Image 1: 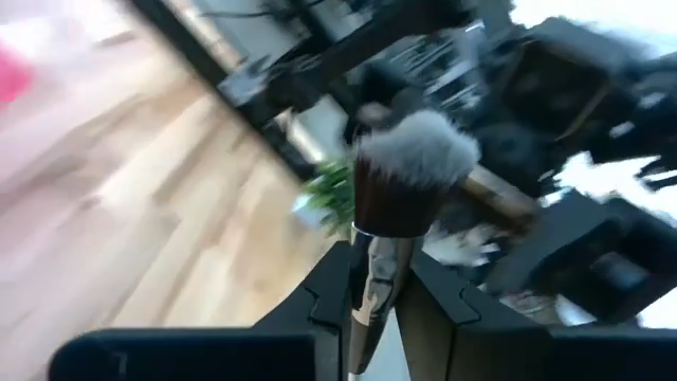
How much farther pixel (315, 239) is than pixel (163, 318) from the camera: 31.3 centimetres.
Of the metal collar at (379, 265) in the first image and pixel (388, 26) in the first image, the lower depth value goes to the metal collar at (379, 265) in the first image.
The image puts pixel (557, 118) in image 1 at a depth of 17.7 centimetres.
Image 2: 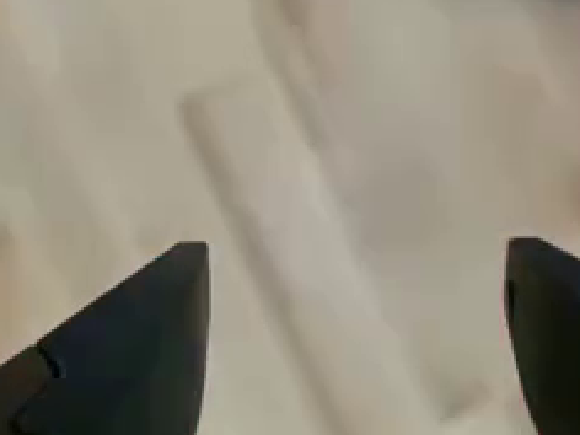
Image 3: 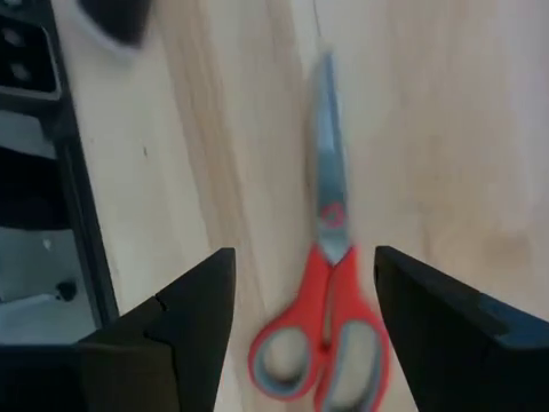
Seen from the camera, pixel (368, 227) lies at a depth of 18.9 centimetres.
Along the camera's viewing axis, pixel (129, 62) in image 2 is 32.1 centimetres out.
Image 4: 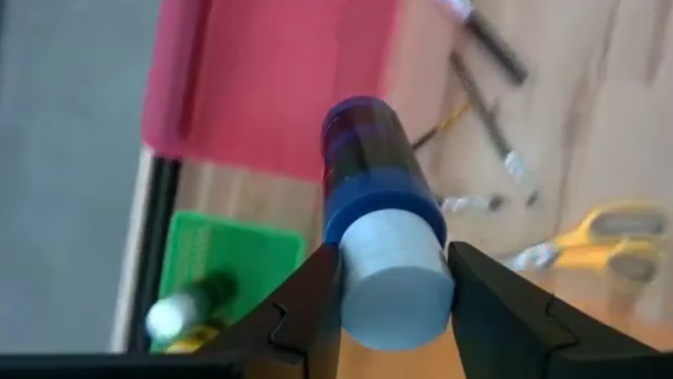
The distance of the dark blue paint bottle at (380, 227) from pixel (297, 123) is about 31.0 centimetres.
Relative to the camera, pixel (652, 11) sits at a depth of 34.9 centimetres.
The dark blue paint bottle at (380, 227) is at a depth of 10.1 centimetres.
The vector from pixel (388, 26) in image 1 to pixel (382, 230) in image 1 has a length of 50.2 centimetres.
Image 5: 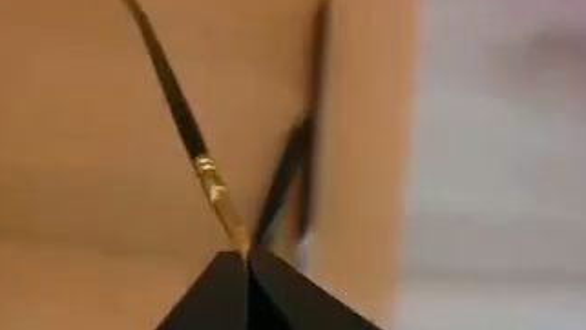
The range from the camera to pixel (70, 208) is 24.3 centimetres.
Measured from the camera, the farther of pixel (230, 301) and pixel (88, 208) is pixel (88, 208).
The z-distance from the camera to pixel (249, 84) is 26.9 centimetres.
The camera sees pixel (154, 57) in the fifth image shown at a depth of 25.6 centimetres.
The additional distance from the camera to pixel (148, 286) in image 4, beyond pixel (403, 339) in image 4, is 31.2 centimetres.
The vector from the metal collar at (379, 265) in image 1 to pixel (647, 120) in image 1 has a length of 22.0 centimetres.
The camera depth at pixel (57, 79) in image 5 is 24.3 centimetres.
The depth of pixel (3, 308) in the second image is 34.2 centimetres.
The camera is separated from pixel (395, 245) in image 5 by 29.0 centimetres.
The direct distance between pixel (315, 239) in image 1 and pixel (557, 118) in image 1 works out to 52.6 centimetres.
